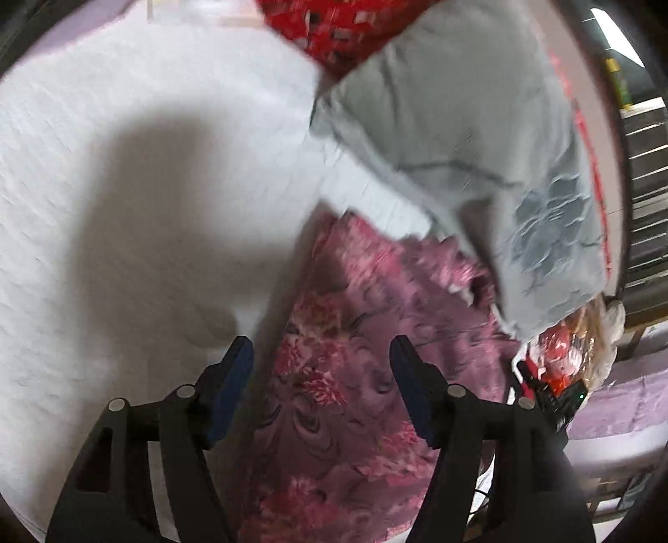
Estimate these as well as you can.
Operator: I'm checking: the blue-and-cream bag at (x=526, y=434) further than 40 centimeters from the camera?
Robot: not visible
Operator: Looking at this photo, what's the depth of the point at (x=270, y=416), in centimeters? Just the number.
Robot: 12.2
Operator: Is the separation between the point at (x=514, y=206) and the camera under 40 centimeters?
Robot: yes
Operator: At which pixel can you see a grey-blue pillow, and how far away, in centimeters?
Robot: (x=479, y=146), 17.9 centimeters
